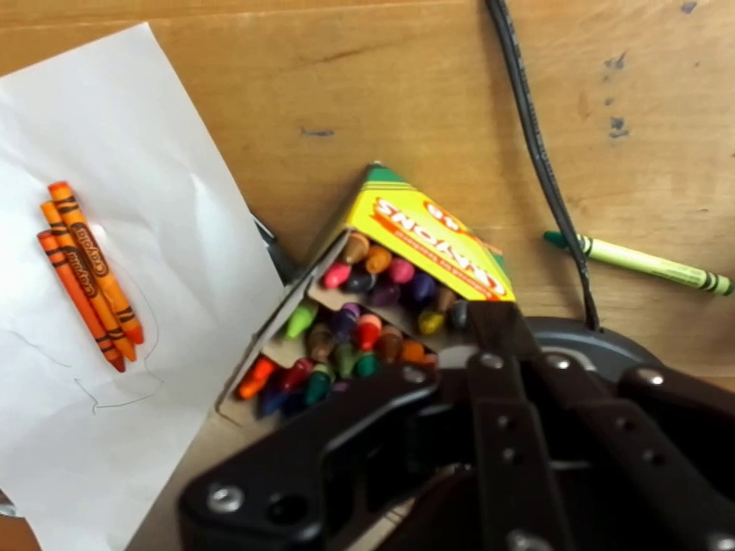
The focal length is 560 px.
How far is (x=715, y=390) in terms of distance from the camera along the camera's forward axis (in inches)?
4.44

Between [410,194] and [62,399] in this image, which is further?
[62,399]

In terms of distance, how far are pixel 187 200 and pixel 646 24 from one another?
20.3 cm

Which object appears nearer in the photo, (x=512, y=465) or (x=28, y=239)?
(x=512, y=465)

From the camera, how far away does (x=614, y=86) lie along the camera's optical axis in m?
0.23

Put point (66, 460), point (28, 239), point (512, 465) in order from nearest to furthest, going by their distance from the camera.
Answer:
1. point (512, 465)
2. point (28, 239)
3. point (66, 460)

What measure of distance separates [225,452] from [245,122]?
0.497ft

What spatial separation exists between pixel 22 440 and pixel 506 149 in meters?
0.31

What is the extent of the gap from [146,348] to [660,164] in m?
0.27

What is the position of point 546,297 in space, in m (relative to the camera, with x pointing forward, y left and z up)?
(0.270, -0.087, -0.011)

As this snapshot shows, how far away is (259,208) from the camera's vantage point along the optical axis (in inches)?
10.60

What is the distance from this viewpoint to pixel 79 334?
30.5 cm

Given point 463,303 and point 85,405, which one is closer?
point 463,303

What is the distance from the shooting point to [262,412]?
16.9cm

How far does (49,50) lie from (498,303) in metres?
0.22

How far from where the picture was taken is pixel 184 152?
0.23 meters

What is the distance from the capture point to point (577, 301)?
26.9 centimetres

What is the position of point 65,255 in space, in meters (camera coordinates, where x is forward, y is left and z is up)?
(0.277, 0.145, 0.009)

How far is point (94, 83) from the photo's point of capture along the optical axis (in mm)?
227

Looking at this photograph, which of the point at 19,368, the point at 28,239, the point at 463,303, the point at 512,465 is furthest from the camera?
the point at 19,368

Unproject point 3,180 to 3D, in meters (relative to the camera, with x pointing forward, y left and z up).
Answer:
(0.274, 0.172, 0.045)

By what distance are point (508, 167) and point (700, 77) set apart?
0.08 meters

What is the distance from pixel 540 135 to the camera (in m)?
0.23
